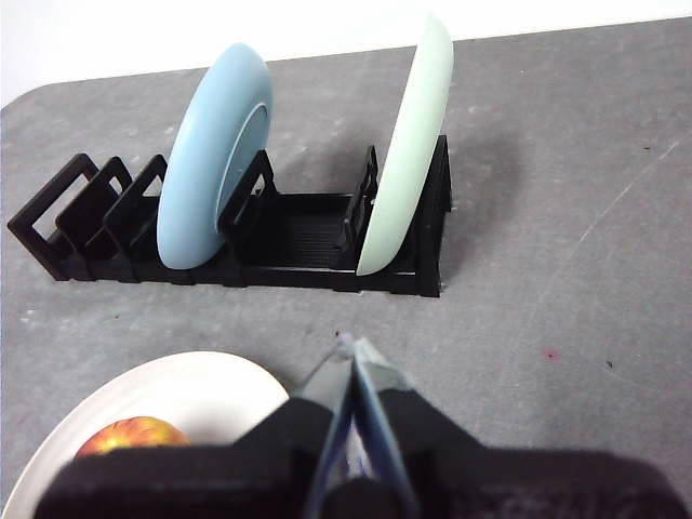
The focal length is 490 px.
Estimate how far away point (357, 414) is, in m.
0.112
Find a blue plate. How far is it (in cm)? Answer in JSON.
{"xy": [224, 129], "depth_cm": 34.2}
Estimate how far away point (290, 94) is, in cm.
70.7
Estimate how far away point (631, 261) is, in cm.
38.4
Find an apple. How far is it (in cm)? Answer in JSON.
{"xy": [141, 431], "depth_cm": 29.5}
